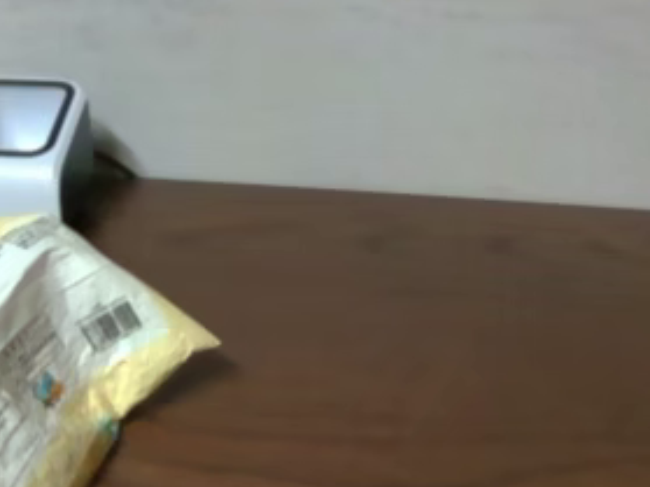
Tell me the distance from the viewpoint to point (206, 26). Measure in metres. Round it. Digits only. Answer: 0.57
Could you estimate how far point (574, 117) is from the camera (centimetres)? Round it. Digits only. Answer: 58
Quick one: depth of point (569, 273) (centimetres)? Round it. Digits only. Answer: 50
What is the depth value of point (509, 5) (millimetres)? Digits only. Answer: 544
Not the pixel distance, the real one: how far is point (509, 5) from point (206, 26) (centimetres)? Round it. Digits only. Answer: 22
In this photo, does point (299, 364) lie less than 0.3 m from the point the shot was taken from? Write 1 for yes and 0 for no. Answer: 0
